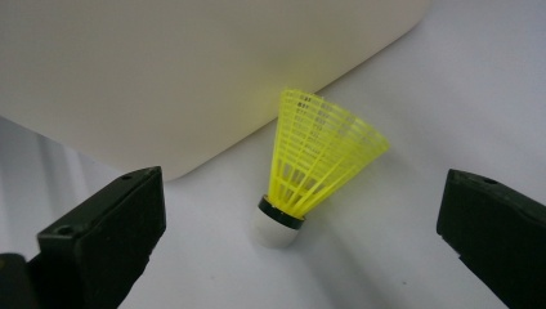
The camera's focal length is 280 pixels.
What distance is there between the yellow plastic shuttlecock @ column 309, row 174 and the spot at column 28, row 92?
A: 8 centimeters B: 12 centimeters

B

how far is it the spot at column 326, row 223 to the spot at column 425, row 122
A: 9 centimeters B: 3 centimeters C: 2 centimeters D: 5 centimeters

A

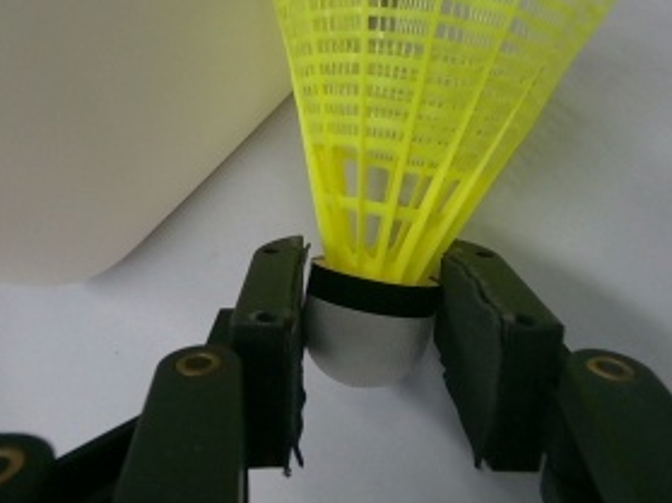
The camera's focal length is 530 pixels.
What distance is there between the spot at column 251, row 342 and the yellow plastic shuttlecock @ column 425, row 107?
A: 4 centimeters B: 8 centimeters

A

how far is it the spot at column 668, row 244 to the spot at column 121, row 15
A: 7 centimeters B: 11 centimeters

B

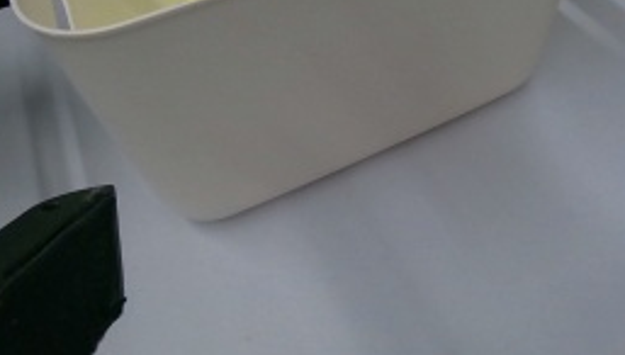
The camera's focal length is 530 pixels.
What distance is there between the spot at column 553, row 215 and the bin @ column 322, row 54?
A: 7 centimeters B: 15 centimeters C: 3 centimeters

B

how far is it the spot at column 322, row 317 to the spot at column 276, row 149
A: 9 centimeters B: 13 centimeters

A

